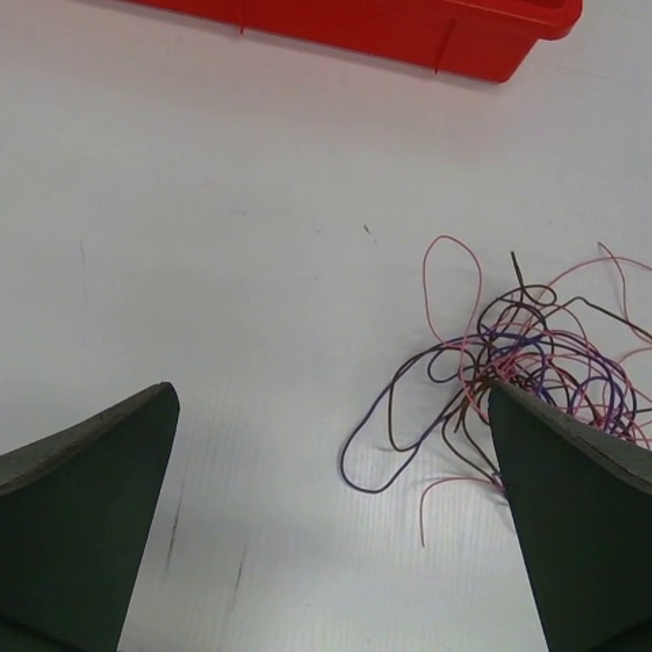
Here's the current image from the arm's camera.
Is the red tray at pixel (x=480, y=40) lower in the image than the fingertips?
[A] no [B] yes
[A]
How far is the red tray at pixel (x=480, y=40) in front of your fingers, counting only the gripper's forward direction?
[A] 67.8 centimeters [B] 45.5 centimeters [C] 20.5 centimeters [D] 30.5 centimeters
[D]
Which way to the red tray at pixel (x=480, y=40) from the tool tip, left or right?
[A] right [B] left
[A]
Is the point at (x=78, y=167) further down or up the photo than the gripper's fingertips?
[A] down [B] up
[B]
